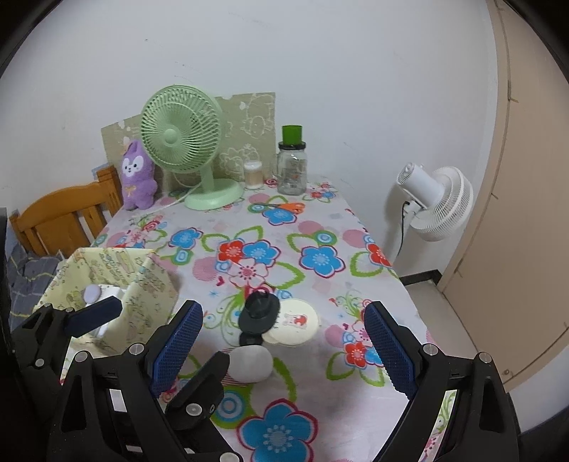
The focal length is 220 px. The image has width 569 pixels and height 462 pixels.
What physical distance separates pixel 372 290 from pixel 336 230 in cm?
17.0

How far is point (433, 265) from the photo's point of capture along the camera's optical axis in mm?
1134

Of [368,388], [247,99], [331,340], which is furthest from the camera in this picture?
[247,99]

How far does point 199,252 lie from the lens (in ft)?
1.325

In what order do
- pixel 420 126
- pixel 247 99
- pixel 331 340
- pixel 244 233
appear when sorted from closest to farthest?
pixel 331 340 < pixel 244 233 < pixel 247 99 < pixel 420 126

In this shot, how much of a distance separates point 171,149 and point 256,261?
306mm

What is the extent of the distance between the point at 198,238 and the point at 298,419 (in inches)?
14.86

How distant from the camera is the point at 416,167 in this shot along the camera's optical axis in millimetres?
568

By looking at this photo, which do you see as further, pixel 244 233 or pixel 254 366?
pixel 244 233

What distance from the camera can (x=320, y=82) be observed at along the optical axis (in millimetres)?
520

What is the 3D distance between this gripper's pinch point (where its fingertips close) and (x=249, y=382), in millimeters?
152

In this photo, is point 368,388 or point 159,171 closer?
point 368,388

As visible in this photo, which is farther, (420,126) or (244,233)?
(420,126)

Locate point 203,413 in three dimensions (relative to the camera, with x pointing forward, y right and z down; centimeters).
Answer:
(6.5, -3.2, 7.0)

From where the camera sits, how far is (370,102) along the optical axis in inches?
22.22

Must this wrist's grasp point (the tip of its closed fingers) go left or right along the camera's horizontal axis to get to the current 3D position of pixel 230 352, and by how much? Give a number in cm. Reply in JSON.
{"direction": "left", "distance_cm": 6.3}

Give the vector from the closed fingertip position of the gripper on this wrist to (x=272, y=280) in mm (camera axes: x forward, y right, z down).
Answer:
(217, -17, 23)

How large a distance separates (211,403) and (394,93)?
84.8 cm

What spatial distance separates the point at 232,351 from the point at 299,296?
0.429 feet

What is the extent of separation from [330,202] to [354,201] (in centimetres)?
28.0

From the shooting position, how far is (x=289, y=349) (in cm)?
25.1

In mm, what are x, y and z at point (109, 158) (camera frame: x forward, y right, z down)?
(541, -602, -295)

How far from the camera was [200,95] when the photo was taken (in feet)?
1.123

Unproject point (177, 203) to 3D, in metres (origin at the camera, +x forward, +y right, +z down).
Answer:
(0.584, -0.307, -0.117)

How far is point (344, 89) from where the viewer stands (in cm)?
53.5

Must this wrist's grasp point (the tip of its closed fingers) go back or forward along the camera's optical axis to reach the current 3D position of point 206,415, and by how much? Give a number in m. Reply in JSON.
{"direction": "back", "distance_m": 0.063}

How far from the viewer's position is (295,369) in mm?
230
